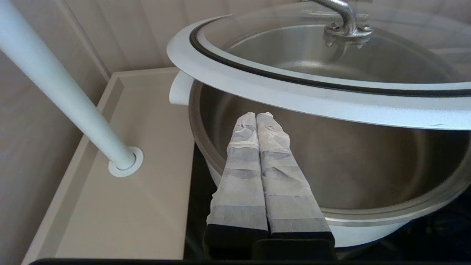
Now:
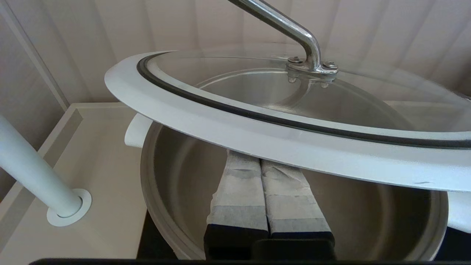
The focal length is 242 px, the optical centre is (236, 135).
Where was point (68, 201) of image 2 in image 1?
[125, 156]
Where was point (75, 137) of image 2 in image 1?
[120, 103]
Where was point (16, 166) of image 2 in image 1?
[85, 123]
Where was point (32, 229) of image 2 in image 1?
[98, 180]
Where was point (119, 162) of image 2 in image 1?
[162, 123]
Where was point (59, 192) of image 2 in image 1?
[118, 147]
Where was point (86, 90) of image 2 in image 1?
[125, 59]
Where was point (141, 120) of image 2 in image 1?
[182, 81]
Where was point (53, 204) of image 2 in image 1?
[113, 157]
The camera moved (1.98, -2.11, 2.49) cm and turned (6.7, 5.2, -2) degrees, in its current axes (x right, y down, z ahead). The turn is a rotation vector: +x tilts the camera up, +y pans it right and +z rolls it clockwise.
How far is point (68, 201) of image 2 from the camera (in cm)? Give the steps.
In image 1: (125, 156)
Lens distortion: small
Corrected for the turn = (125, 156) rotated by (-6.7, -5.2, 2) degrees = (94, 182)
Disparity in x = 94 - 68 = 26 px
Pixels from centre = 94 - 236 = -142 px
Depth = (focal length · move right - pixels from centre · move ahead) / disparity = (242 · 1.98 - (-142) · 2.49) / 26 = (479.16 - (-353.58)) / 26 = 832.74 / 26 = 32.0 cm
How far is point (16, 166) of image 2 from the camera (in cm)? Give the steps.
In image 1: (85, 123)
Lens distortion: small
Corrected for the turn = (85, 123) rotated by (-6.7, -5.2, 2) degrees = (53, 145)
Disparity in x = 53 - 16 = 37 px
Pixels from centre = 53 - 236 = -183 px
Depth = (focal length · move right - pixels from centre · move ahead) / disparity = (242 · 1.98 - (-183) · 2.49) / 37 = (479.16 - (-455.67)) / 37 = 934.83 / 37 = 25.3 cm
